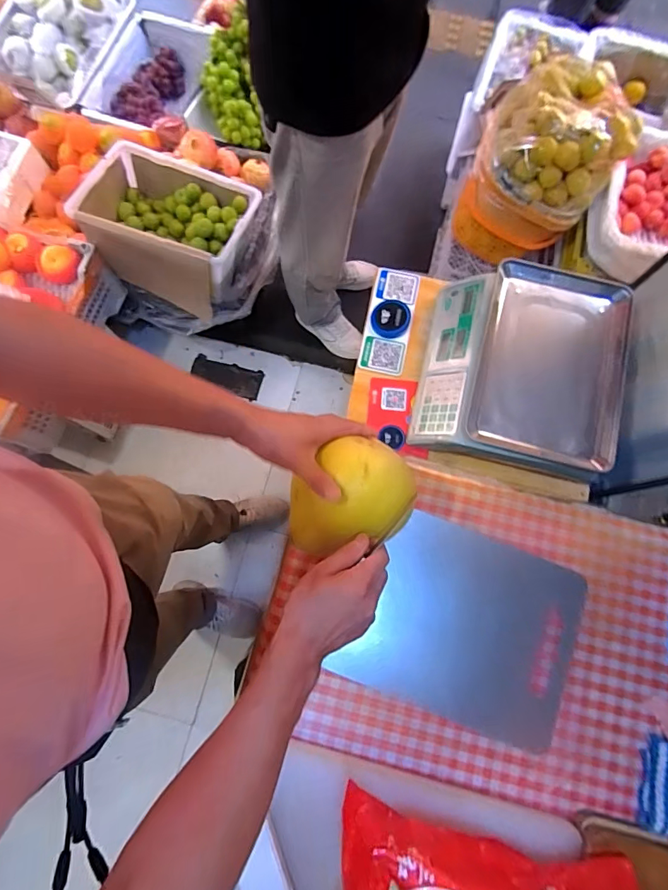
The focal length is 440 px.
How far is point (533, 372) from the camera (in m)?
0.712
